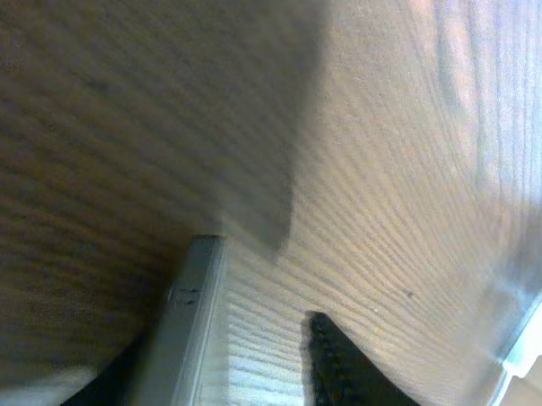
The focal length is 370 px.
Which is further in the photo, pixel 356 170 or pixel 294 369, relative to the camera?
pixel 294 369

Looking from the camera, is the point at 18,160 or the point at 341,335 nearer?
the point at 18,160

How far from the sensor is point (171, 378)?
0.060 m

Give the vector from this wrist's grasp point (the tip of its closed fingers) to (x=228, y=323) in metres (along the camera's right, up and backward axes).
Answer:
(-0.005, -0.002, -0.015)

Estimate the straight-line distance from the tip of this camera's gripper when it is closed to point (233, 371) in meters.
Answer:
0.035

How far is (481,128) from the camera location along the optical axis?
0.580 feet

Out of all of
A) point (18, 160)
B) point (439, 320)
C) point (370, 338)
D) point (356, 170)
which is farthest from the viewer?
point (439, 320)

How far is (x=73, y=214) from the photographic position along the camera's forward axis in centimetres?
6.7

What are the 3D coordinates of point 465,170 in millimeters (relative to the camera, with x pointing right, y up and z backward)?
(94, 16, -185)

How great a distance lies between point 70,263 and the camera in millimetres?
70

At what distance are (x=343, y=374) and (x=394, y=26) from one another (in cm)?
9.4

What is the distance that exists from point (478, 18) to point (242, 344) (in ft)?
0.465

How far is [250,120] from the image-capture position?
0.282 ft

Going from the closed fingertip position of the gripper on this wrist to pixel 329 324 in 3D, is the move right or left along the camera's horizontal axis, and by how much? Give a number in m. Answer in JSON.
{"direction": "right", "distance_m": 0.021}

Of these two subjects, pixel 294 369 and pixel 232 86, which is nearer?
pixel 232 86

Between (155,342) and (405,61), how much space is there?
10.7 cm

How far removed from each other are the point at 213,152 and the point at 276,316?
67 millimetres

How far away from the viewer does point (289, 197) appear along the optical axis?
0.106m

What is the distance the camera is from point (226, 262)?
0.325 ft

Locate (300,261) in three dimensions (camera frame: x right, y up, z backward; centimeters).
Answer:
(1.0, -1.9, -12.2)

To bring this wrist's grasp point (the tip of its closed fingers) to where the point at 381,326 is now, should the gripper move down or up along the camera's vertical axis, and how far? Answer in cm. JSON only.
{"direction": "down", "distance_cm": 3.0}

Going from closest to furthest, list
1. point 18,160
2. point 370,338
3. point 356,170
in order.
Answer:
point 18,160 < point 356,170 < point 370,338

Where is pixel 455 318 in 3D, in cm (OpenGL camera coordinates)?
(13.9, -8.8, -28.6)

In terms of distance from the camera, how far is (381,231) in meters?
0.151

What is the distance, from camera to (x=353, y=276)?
0.496 feet

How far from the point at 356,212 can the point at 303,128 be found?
0.047m

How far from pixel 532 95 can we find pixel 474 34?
3.63 inches
